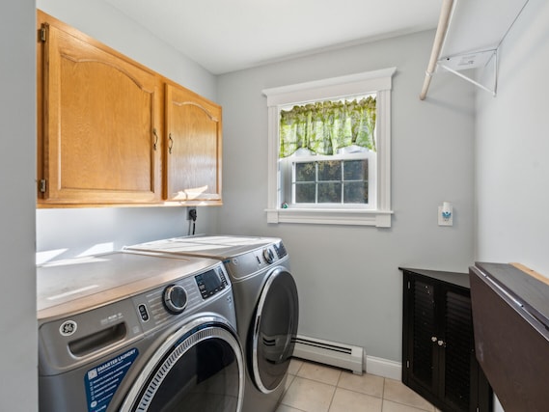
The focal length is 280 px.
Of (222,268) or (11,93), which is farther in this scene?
(222,268)

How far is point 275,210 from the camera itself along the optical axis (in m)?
2.34

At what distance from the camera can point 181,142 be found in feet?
5.67

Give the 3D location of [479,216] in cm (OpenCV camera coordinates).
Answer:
(127, 7, 170)

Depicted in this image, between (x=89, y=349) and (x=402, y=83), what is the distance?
223cm

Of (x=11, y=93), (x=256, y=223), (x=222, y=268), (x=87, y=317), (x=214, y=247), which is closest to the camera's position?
(x=11, y=93)

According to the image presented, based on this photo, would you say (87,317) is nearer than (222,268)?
Yes

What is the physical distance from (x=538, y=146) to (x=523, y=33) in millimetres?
513

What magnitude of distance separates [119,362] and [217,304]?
1.32 feet

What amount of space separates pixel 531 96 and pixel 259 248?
4.44 feet

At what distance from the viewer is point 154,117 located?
1.53 m

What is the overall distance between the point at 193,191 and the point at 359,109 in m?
1.36

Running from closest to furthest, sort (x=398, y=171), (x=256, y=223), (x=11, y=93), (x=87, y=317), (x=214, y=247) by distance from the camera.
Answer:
1. (x=11, y=93)
2. (x=87, y=317)
3. (x=214, y=247)
4. (x=398, y=171)
5. (x=256, y=223)

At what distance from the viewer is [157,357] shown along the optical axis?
806mm

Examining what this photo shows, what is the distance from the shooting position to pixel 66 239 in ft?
4.89

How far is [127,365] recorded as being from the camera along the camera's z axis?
749 mm

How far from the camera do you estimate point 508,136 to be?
1.25 meters

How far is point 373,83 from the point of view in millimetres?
2026

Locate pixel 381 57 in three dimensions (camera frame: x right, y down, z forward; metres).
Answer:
(0.78, -1.08, 2.02)

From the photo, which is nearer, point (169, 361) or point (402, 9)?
point (169, 361)

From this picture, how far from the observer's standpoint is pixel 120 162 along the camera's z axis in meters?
1.34

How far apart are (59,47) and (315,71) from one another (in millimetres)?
1688

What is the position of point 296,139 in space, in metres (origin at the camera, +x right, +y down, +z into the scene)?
(0.19, -0.55, 2.30)
